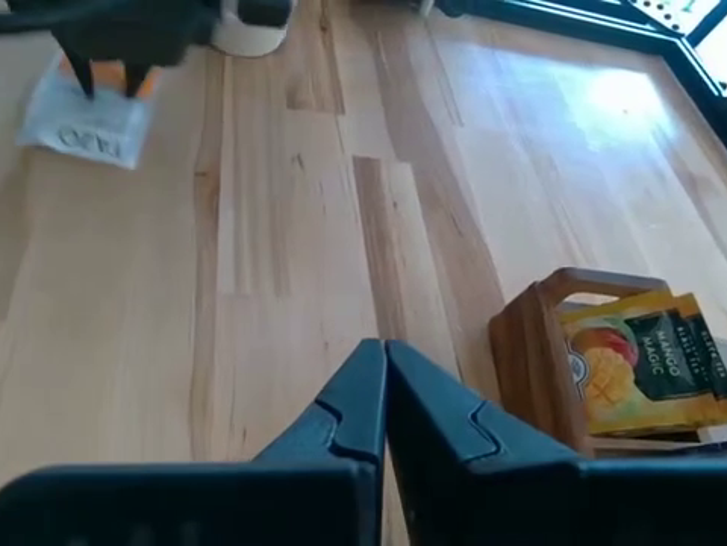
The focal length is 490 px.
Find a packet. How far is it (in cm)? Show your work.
Pixel: (94, 129)
Endpoints: (32, 96), (149, 121)
Span in the image = sqrt((149 - 32)**2 + (121 - 96)**2) = 120 px
Physical span ~ 6.9 cm
Depth = focal length * physical span / span in the image = 490 * 6.9 / 120 = 28.2 cm
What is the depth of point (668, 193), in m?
0.425
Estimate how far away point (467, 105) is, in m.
0.411
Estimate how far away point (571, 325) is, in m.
0.253
